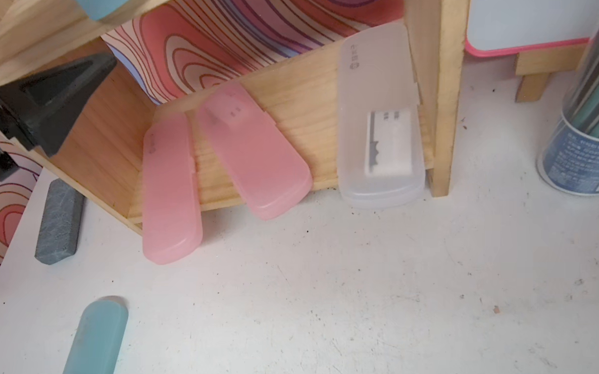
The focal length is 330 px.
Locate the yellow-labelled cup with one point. I don't see any yellow-labelled cup in this image.
Point (147,246) is less than 230 millimetres from camera, true? Yes or no? No
How far from the camera would you say point (570,174) is? Roughly 340 millimetres from the viewpoint.
How far apart, point to point, are the slanted pink case at (251,150) and point (191,279)? Estimated: 181 millimetres.
